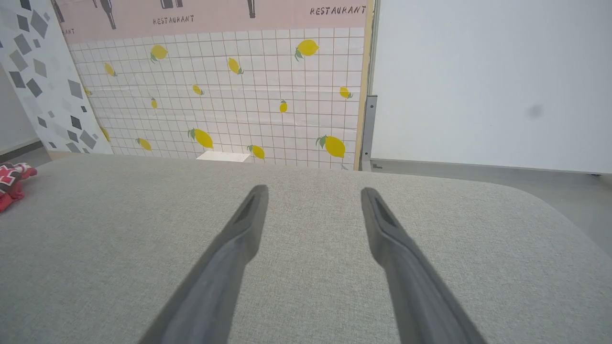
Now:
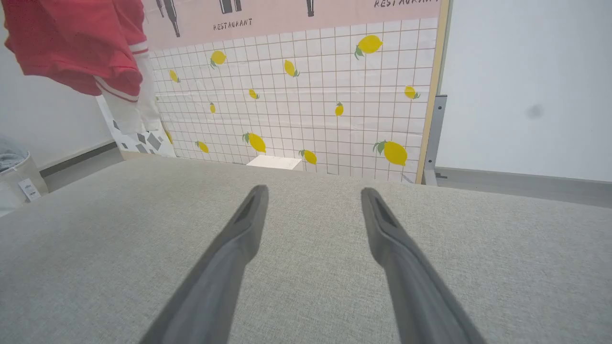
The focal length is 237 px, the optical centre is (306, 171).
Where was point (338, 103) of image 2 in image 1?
[282, 100]
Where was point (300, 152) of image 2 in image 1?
[248, 147]
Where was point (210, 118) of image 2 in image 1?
[152, 114]
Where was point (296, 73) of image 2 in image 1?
[241, 71]
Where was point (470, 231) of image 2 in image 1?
hidden
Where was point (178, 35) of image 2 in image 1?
[113, 27]
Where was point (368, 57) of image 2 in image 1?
[307, 59]
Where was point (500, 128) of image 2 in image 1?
[420, 124]
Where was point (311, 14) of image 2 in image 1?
[252, 16]
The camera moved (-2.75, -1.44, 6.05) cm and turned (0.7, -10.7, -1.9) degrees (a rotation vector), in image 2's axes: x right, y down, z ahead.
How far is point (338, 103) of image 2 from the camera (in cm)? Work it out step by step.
Match in image 1: (282, 100)
Lens distortion: small
With the camera's turn undone = (282, 100) rotated by (-0.7, 10.7, 1.9) degrees = (329, 103)
Shift in x = 329 − 338 = -9 px, too small to triangulate
Estimated depth ≈ 82.8 cm
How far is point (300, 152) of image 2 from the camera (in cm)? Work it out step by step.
Match in image 1: (248, 147)
Lens distortion: small
With the camera's turn undone = (248, 147) rotated by (-0.7, 10.7, 1.9) degrees = (294, 149)
Shift in x = 294 − 300 = -6 px, too small to triangulate
Estimated depth ≈ 98.2 cm
